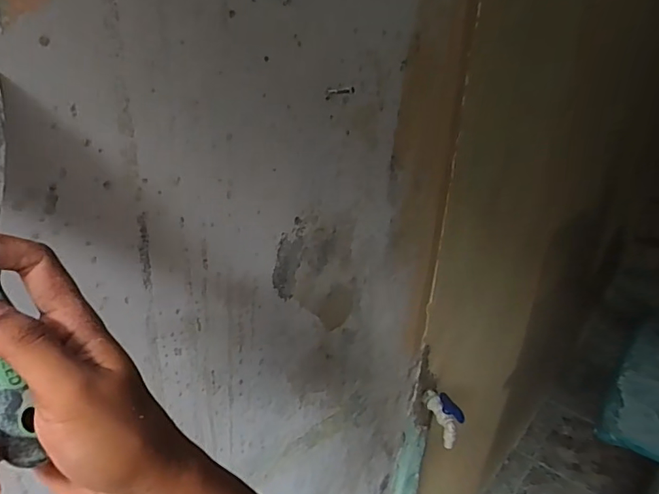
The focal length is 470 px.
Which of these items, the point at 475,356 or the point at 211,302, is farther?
the point at 475,356

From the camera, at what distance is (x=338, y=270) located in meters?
0.574

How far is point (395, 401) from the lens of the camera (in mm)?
816

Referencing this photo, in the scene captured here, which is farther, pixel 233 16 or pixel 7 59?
pixel 233 16

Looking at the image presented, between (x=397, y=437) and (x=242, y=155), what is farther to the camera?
(x=397, y=437)

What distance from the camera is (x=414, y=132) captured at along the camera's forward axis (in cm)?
60.4

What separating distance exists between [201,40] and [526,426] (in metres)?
1.861

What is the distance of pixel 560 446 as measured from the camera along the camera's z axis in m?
1.769

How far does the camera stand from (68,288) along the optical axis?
9.40 inches

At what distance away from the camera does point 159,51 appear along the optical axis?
13.12 inches

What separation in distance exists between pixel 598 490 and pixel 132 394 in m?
1.843

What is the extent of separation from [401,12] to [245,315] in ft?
1.202

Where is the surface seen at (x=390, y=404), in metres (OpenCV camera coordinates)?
(0.104, 0.270, 0.807)

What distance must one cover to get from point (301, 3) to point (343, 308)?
0.352 metres

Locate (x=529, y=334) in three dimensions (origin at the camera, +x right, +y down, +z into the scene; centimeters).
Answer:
(79.9, 35.0, 188.3)

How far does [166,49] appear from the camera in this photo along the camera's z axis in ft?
1.104

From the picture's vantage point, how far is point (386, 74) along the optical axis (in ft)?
1.743

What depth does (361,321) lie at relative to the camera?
0.643m

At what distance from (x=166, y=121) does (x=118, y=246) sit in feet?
0.330

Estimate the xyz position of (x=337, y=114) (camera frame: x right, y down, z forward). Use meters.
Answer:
(0.008, -0.136, 0.487)

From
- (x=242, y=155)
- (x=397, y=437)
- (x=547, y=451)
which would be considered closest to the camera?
(x=242, y=155)

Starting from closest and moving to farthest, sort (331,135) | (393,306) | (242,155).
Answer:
(242,155), (331,135), (393,306)

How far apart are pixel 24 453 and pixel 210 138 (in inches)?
10.00
